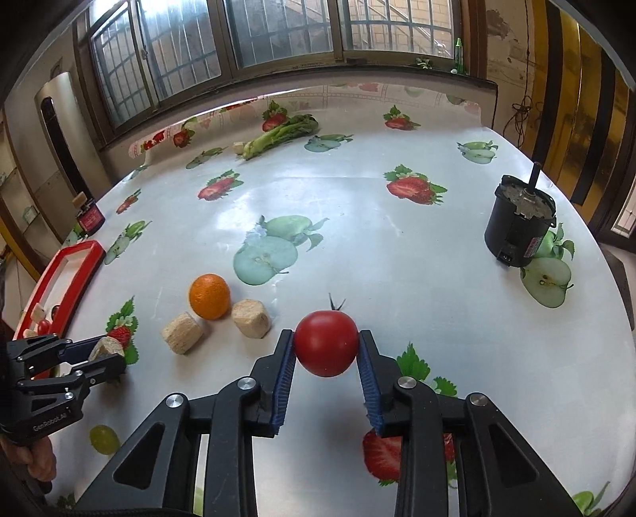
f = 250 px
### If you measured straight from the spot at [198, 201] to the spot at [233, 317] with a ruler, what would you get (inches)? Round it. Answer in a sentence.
I'd say 9 inches.

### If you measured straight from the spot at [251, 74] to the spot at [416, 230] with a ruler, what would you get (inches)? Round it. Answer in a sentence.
I'd say 54 inches.

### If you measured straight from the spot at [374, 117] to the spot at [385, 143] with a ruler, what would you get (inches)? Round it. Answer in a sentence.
I'd say 5 inches.

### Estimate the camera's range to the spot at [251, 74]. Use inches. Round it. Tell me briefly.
About 38 inches.

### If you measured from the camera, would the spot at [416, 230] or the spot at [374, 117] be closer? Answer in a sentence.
The nearer one is the spot at [416, 230].

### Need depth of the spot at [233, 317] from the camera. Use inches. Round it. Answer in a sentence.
It's roughly 6 inches from the lens.

